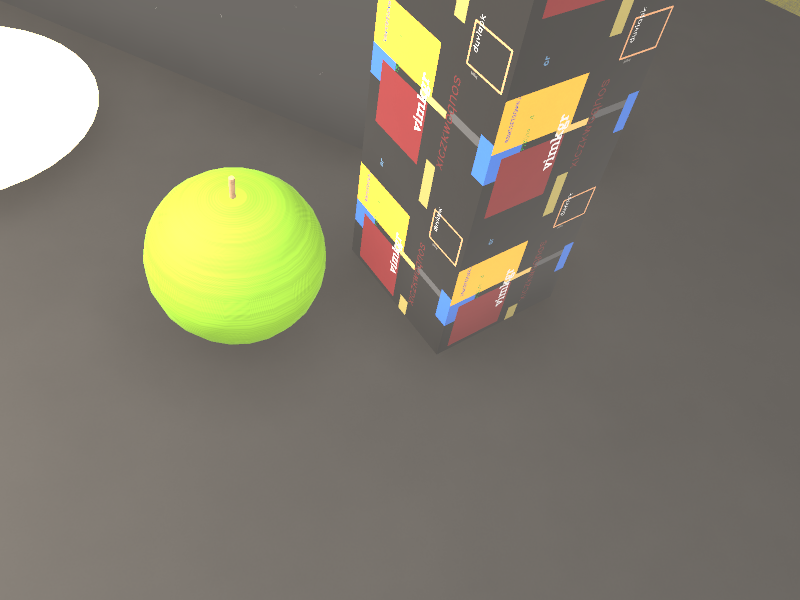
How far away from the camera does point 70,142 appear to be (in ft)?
1.306

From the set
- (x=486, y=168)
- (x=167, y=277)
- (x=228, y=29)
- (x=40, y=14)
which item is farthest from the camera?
(x=40, y=14)

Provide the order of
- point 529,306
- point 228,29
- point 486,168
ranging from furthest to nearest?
1. point 228,29
2. point 529,306
3. point 486,168

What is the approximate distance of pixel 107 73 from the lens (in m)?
0.459

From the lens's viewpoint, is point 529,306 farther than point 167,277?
Yes

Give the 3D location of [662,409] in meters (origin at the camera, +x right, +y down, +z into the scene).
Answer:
(0.121, 0.051, 0.356)

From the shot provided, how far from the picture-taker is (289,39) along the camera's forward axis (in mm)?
411

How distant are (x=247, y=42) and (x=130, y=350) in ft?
0.615

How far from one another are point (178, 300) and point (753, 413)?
0.867ft

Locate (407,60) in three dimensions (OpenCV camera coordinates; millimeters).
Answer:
(3, -89, 285)

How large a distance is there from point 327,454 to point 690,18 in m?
0.451

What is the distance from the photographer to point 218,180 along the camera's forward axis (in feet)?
1.035

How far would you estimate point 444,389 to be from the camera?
34.9 cm

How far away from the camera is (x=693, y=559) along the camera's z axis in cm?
31.2

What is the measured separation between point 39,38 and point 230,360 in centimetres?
24.6

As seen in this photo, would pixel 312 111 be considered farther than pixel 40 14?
No

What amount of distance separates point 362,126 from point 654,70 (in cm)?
22.7

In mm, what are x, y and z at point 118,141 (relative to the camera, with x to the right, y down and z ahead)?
(-154, -87, 424)

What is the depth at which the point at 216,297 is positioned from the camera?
0.303 metres

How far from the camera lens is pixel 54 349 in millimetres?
338

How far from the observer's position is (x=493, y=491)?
321 millimetres

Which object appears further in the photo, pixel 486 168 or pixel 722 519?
pixel 722 519

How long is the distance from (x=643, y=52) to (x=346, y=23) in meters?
0.169
